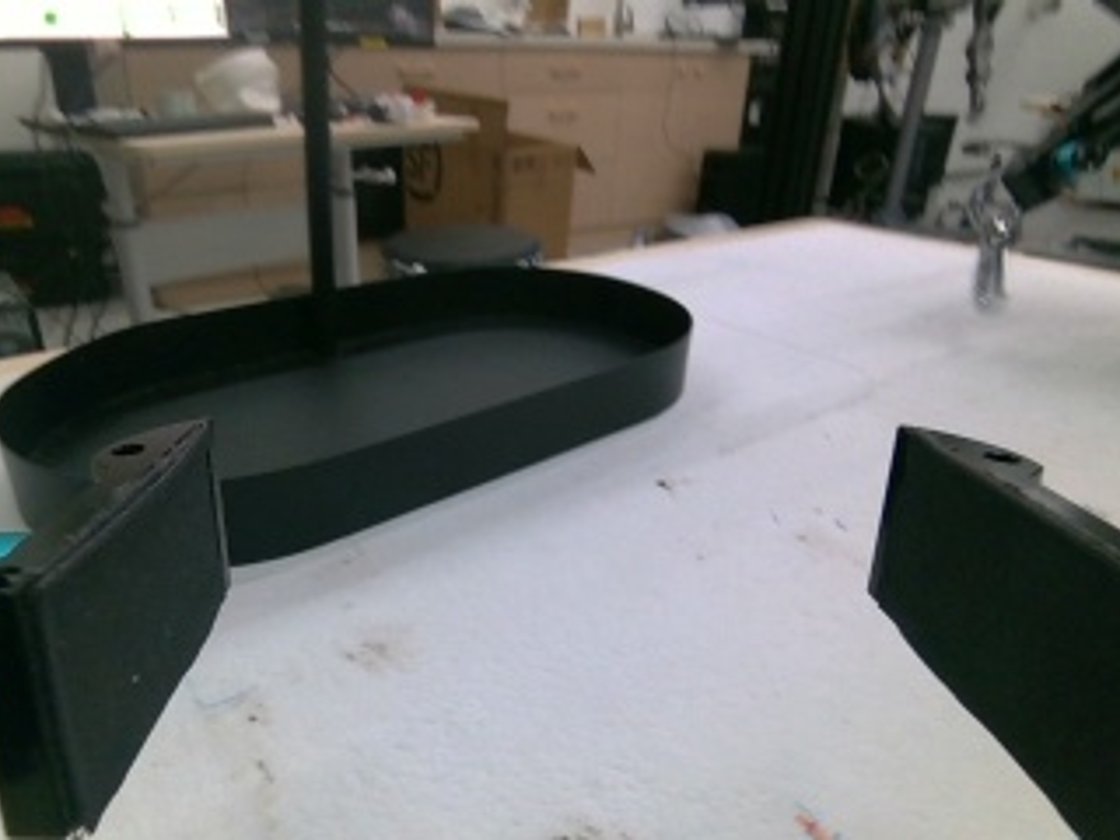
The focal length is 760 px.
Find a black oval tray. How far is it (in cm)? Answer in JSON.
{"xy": [383, 393], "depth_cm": 34.6}
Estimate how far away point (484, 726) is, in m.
0.177
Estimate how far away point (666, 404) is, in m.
0.330
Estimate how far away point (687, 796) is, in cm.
16.0
